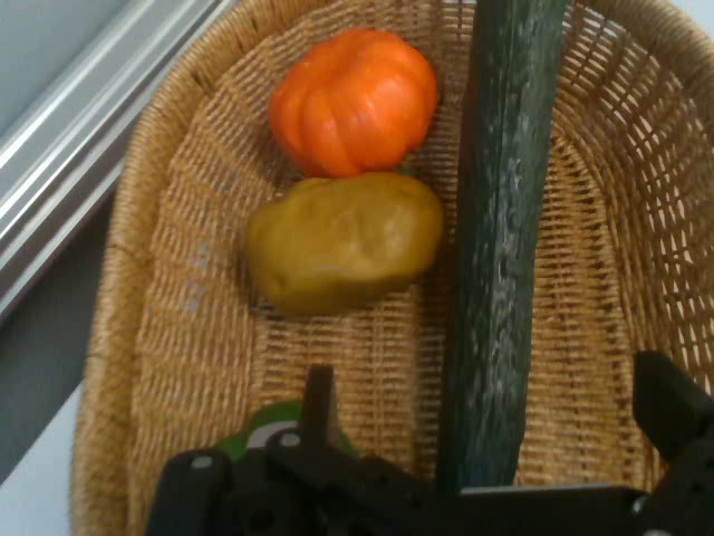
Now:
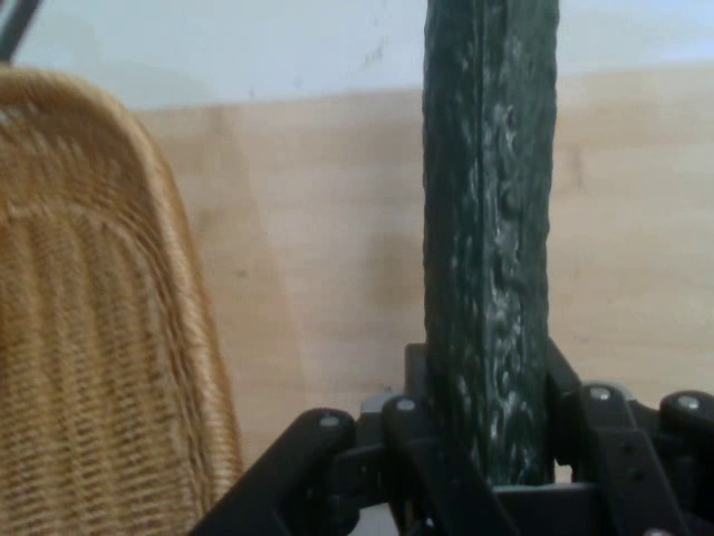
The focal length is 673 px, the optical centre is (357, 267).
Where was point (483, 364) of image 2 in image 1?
moved
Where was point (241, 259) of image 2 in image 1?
hidden
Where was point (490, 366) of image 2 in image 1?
moved
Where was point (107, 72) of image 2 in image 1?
out of view
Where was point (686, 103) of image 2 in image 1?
out of view
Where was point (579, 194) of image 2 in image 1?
out of view
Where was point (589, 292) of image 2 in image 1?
out of view
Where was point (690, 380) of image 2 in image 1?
out of view
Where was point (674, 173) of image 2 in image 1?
out of view
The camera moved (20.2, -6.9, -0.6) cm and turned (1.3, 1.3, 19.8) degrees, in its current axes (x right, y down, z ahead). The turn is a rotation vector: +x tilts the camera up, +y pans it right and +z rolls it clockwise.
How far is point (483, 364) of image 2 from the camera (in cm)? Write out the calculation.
Match in image 1: it moved, so can't triangulate
Estimated depth: about 14.6 cm
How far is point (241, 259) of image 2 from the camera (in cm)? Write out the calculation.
Match in image 1: hidden, so can't triangulate
Estimated depth: about 35.4 cm
